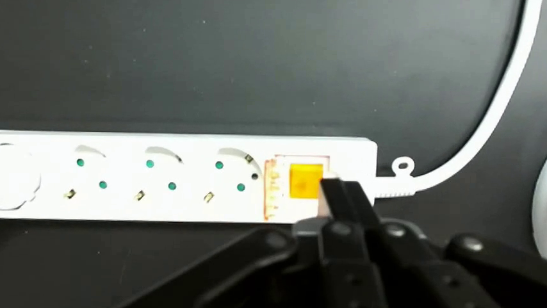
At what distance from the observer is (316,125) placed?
12.06 inches

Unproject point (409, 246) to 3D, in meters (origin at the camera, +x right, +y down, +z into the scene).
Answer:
(0.035, 0.024, 0.122)

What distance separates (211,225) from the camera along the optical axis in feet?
1.02

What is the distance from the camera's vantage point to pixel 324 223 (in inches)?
5.36

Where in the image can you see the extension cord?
[117, 173]

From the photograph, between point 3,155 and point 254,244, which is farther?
point 3,155

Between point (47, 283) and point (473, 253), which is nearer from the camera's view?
point (473, 253)

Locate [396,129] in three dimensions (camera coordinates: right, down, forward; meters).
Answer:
(0.080, -0.016, 0.309)

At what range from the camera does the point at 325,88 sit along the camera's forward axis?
0.998ft

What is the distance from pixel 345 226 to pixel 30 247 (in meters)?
0.26

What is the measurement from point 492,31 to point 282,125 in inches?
5.75

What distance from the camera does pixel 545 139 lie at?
31.4 cm

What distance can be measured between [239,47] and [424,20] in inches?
4.67

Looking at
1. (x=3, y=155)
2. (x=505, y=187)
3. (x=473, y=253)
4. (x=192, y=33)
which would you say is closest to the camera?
(x=473, y=253)

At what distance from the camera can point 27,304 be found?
1.019 ft

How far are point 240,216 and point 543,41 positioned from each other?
0.22m

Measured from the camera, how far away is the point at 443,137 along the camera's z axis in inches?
12.24

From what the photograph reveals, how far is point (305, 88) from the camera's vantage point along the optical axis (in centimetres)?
30.4
